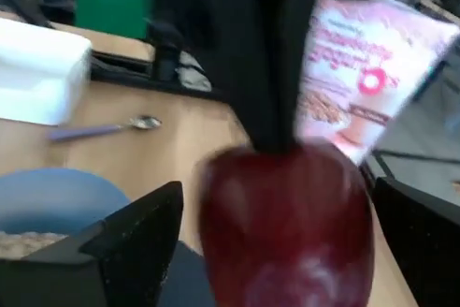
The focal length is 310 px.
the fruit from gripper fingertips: 22mm
